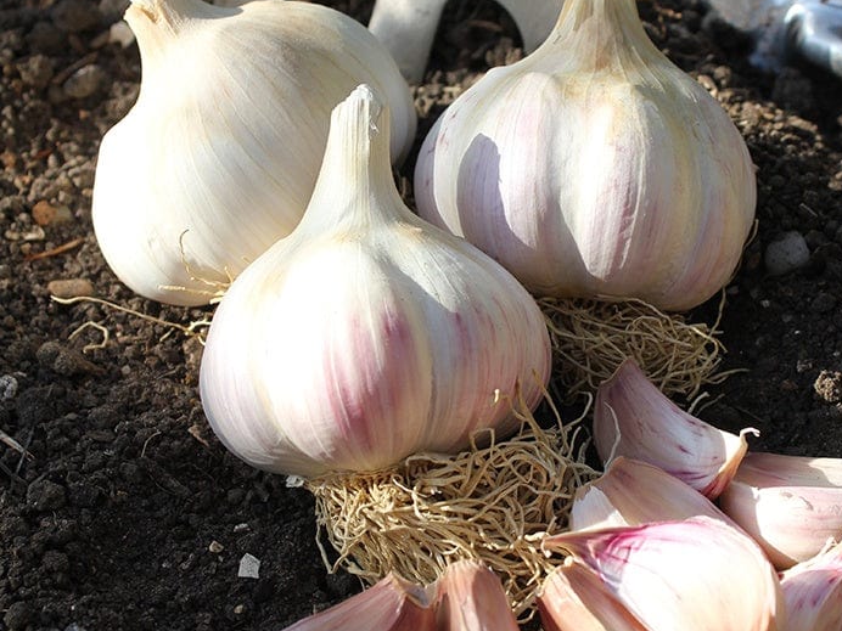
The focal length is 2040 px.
depth from camera for the garlic neck stem near (355, 167)
[centimetres]
about 33.2 cm
What's the distance to point (363, 73) from the camera position? [centimetres]
about 36.8 cm
Estimate how far from the lens point (113, 535) is. [centimetres]
about 34.0 cm
Compute the depth of point (147, 225) in camera coordinates. [centimetres]
about 35.6 cm
